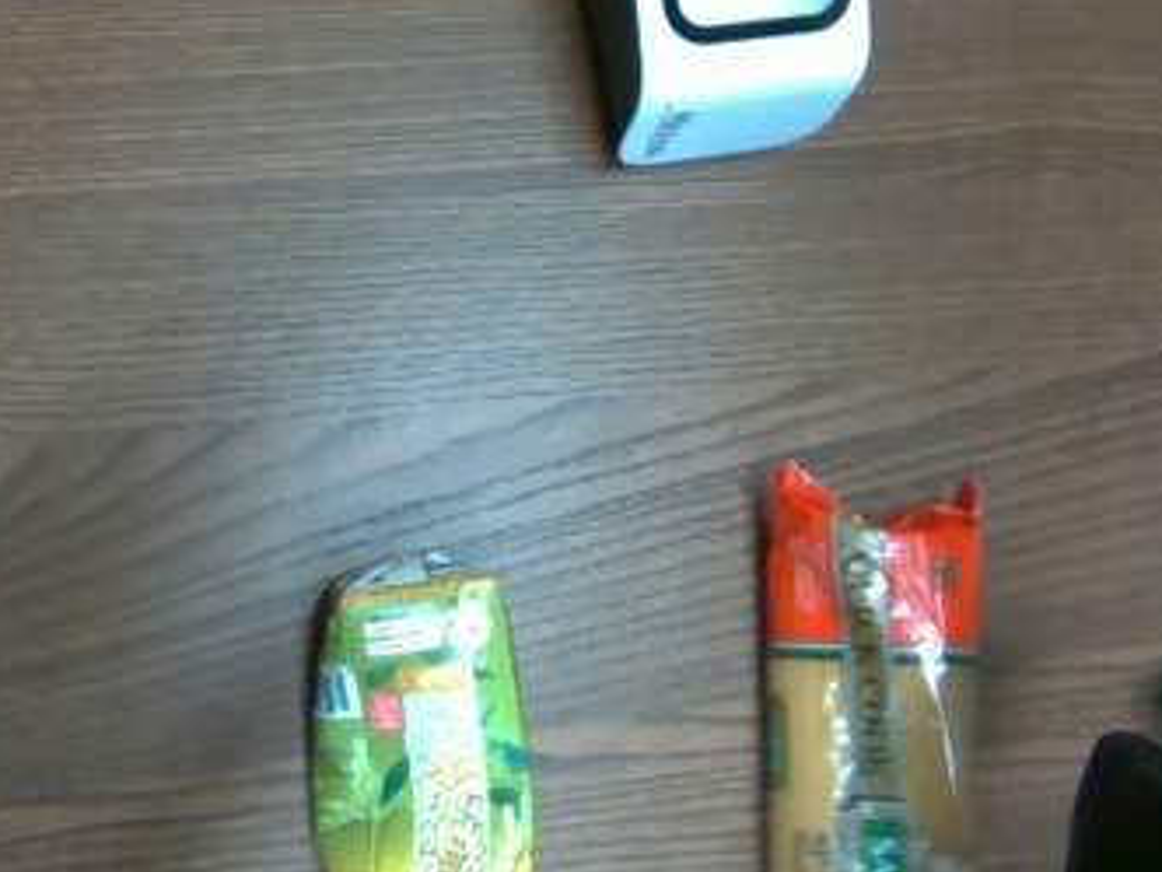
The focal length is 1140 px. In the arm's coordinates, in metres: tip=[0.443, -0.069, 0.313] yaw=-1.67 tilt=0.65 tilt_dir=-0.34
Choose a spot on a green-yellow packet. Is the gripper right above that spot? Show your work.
Green-yellow packet: at (425, 803)
Going straight down, the gripper lands at: (296, 636)
Offset right in the image ≈ 0.042 m
Offset up in the image ≈ -0.052 m
Image right, in the arm's axes = (cos(yaw), sin(yaw)) = (cos(-1.67), sin(-1.67)) = (-0.099, -0.995)
Image up, in the arm's axes = (-sin(yaw), cos(yaw)) = (0.995, -0.099)
Move = offset right * image right + offset up * image up = 0.042 * (-0.099, -0.995) + (-0.052) * (0.995, -0.099) = (-0.056, -0.037) m
Target = tip + move = (0.443, -0.069) + (-0.056, -0.037) = (0.387, -0.106) m
Length of the move = sqrt((-0.056)^2 + (-0.037)^2) = 0.067 m
Lined up (within 0.02 m)? 0.067 >= 0.02, so no
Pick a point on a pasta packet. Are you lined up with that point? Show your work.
Pasta packet: at (873, 583)
Going straight down, the gripper lands at: (296, 636)
Offset right in the image ≈ 0.213 m
Offset up in the image ≈ 0.022 m
Image right, in the arm's axes = (cos(yaw), sin(yaw)) = (cos(-1.67), sin(-1.67)) = (-0.099, -0.995)
Image up, in the arm's axes = (-sin(yaw), cos(yaw)) = (0.995, -0.099)
Move = offset right * image right + offset up * image up = 0.213 * (-0.099, -0.995) + 0.022 * (0.995, -0.099) = (0.001, -0.214) m
Target = tip + move = (0.443, -0.069) + (0.001, -0.214) = (0.444, -0.283) m
Length of the move = sqrt(0.001^2 + (-0.214)^2) = 0.214 m
Lined up (within 0.02 m)? 0.214 >= 0.02, so no
